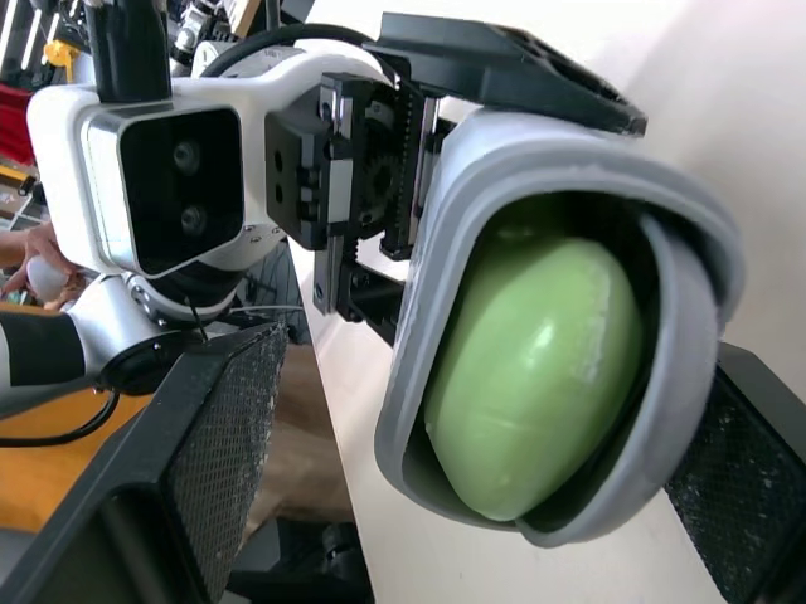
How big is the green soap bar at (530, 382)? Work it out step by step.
Physical size ≈ 4.1 cm
Opposite edges: (485, 516), (579, 239)
Size in pixels = sqrt((579 - 485)^2 + (516 - 239)^2) = 293 px
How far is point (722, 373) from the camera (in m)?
0.069
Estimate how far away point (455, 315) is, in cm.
7.0
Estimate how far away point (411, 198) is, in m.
0.158
